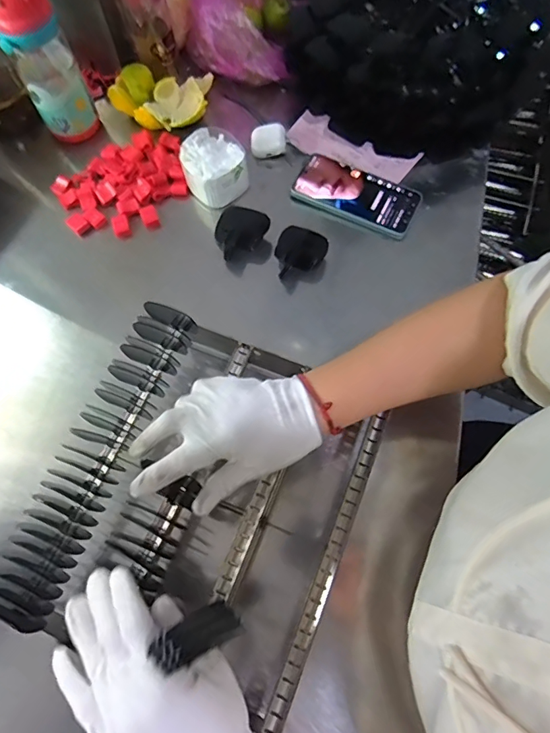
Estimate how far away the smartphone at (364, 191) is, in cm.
61.6
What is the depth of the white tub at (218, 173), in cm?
62.3
